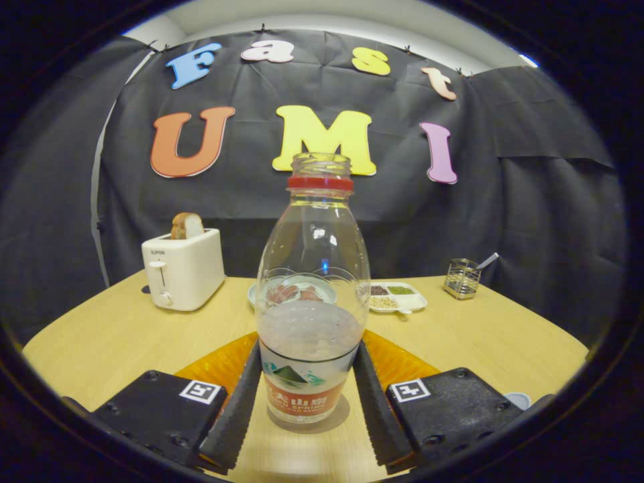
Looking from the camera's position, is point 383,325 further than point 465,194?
No

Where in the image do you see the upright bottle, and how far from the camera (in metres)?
(312, 295), 0.090 metres

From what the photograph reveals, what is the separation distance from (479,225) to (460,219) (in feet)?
0.454

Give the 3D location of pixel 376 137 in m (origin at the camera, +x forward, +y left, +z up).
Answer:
(0.686, -0.207, 0.436)

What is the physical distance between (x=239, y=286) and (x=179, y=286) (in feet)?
0.720

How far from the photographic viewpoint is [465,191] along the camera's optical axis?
2.484ft

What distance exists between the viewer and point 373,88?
647 mm

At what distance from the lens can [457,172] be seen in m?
0.738

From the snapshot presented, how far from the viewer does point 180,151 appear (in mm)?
583

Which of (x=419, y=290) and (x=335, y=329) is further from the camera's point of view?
(x=419, y=290)

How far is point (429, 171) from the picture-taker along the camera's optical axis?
0.720 m

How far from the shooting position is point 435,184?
0.735 m

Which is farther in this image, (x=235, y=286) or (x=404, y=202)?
(x=404, y=202)

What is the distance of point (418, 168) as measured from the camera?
715 millimetres

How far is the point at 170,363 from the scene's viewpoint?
20.0 centimetres

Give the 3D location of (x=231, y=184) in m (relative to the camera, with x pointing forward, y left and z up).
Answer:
(0.641, 0.292, 0.215)

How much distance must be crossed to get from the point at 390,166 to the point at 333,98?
37.3 cm

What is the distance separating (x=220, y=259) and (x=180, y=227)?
0.566ft
